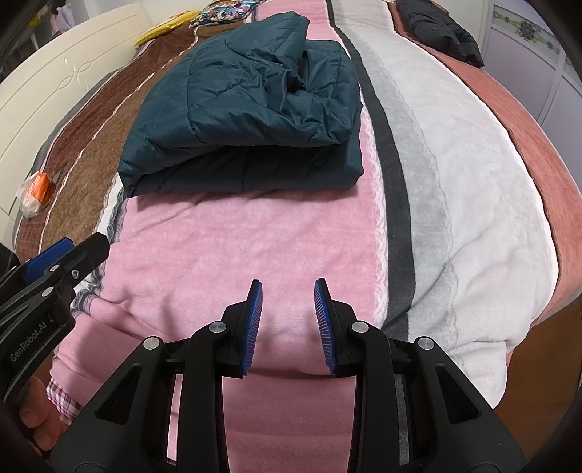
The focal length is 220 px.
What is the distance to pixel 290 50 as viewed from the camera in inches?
6.93

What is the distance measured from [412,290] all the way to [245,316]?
0.165 meters

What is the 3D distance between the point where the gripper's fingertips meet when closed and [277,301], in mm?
70

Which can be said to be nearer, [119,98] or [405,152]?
[405,152]

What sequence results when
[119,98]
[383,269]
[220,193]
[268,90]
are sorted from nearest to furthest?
[268,90] → [383,269] → [220,193] → [119,98]

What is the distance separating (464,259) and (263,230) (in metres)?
0.218

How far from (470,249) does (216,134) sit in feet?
0.906

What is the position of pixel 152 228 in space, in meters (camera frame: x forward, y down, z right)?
(0.236, -0.006, -0.165)

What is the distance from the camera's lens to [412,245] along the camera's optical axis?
200 millimetres

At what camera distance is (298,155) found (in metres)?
0.201

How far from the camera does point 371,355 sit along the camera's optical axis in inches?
2.35

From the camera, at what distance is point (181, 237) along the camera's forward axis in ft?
0.742

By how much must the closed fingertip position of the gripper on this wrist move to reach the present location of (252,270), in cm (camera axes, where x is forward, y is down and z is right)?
(7.8, -0.1, -3.4)

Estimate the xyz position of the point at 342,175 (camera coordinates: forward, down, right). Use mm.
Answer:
(202, -55, 52)

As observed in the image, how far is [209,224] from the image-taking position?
9.02 inches

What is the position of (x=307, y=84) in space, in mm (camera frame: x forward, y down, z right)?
(212, -170, 23)

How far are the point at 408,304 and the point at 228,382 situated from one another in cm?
18.6

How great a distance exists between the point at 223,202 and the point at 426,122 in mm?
322

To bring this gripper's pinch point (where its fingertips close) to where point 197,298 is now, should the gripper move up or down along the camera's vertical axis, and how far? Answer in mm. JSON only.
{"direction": "down", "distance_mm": 27}

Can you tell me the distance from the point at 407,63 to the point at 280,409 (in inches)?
28.01

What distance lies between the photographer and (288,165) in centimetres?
20.6

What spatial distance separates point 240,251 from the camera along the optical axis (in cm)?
21.5

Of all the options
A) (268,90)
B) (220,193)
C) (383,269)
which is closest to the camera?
(268,90)

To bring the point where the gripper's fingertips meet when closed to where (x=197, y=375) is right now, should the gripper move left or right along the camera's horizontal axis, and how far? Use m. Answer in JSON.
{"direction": "left", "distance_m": 0.028}

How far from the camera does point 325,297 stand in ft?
0.320

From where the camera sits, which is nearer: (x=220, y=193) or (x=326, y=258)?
(x=326, y=258)

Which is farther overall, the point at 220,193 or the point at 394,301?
the point at 220,193
